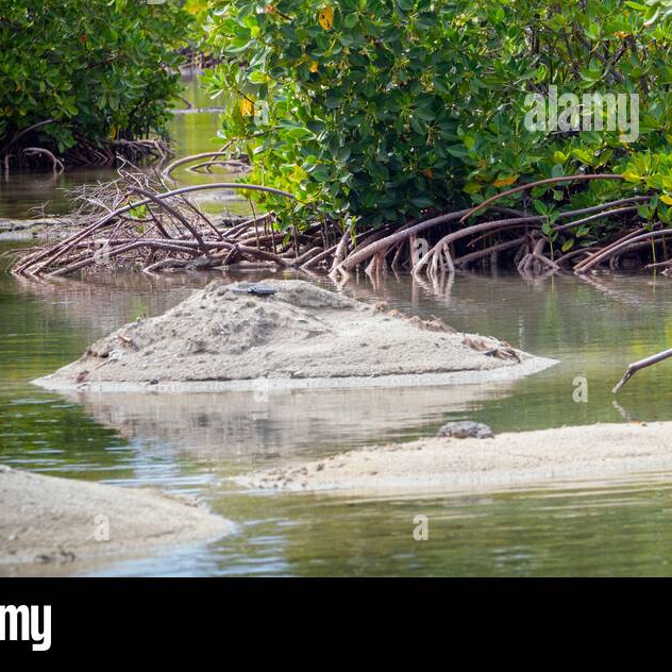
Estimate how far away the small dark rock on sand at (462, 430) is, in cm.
1706.2
